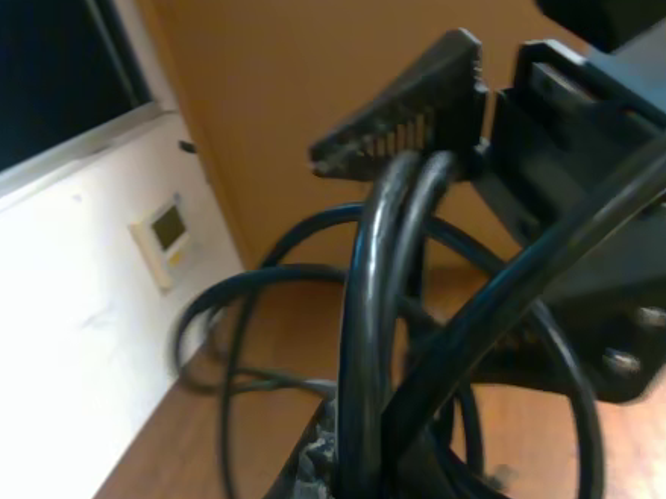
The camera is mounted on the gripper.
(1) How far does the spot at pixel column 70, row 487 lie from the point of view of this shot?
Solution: 0.638 metres
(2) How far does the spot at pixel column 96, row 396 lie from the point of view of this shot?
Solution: 0.688 metres
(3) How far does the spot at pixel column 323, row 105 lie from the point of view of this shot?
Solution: 0.857 metres
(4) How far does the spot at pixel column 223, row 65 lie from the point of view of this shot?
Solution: 0.875 metres
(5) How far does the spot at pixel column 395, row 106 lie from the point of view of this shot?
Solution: 0.191 metres
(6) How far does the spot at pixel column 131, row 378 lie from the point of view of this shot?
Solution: 0.752 metres
